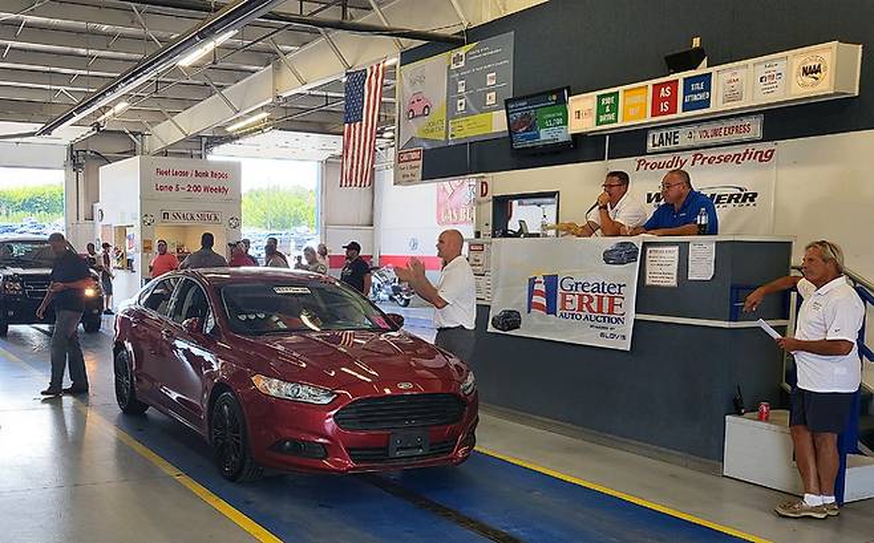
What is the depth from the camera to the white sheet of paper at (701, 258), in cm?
656.6
